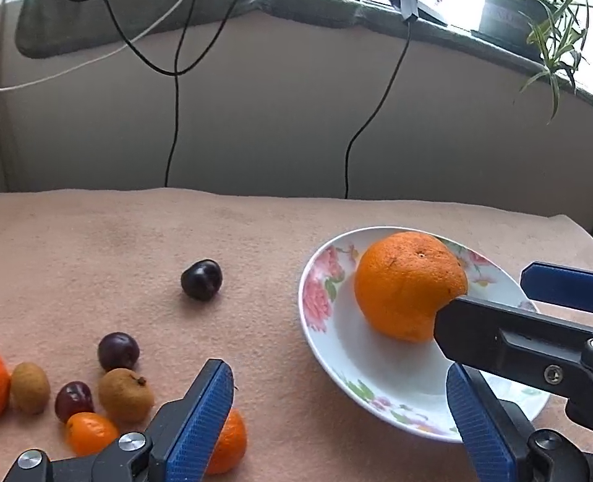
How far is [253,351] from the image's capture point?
0.222m

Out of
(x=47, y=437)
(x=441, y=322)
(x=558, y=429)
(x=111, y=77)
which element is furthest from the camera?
(x=111, y=77)

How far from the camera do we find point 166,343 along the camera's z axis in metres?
0.216

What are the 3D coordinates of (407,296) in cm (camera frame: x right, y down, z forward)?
(6.3, 3.1, 20.9)

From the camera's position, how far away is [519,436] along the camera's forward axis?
66 millimetres

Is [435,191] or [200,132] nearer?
[200,132]

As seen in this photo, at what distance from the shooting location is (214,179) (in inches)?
19.31

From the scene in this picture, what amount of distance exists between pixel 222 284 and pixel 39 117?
0.372m

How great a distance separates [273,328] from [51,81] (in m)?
0.414

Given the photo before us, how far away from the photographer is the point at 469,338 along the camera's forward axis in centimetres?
9.4

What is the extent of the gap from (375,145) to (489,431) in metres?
0.470

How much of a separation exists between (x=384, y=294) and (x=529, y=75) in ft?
1.617

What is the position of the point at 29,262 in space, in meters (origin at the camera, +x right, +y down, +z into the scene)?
(-0.210, 0.013, 0.244)

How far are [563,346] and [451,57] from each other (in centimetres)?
48.3

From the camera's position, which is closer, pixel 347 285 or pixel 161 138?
pixel 347 285

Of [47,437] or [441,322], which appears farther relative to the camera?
[47,437]

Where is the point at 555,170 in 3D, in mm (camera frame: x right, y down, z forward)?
(486, -144, 593)

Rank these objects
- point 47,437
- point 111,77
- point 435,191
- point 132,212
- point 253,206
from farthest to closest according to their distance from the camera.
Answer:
point 435,191, point 111,77, point 253,206, point 132,212, point 47,437

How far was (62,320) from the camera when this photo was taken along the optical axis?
0.698 feet

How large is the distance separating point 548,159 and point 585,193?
0.187m

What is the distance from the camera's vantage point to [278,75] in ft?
1.395

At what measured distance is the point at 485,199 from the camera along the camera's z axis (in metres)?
0.601

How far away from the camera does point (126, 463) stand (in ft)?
0.217
